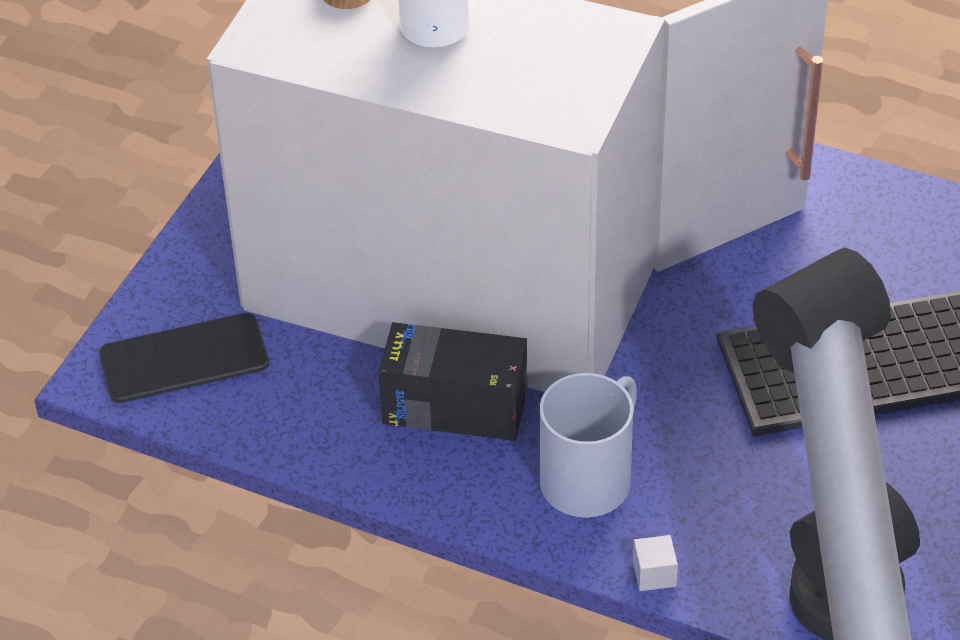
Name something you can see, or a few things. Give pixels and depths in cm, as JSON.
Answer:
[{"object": "block", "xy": [655, 563], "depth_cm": 219.7}, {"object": "mug", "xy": [587, 465], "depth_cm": 222.1}]

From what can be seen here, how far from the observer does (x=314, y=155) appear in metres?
2.259

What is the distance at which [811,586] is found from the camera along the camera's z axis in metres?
2.175

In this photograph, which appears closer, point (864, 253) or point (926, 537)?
point (926, 537)

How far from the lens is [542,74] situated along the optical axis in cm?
220.0

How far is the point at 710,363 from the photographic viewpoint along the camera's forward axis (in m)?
2.405

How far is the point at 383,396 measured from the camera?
2328 millimetres

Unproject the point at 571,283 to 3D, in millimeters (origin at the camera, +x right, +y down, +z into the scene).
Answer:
(85, -34, 2256)

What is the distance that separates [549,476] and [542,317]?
155 mm

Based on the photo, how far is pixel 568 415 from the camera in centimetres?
229.2

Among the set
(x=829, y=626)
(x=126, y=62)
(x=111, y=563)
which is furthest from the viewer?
(x=126, y=62)

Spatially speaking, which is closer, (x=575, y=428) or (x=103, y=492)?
(x=575, y=428)

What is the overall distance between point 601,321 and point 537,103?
0.251m

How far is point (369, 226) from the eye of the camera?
7.555 ft

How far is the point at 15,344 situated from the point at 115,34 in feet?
2.279

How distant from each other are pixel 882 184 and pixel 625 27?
45.7 cm

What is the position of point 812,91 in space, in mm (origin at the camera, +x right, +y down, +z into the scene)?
(324, -223, 2362)

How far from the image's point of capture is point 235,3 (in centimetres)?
407.4
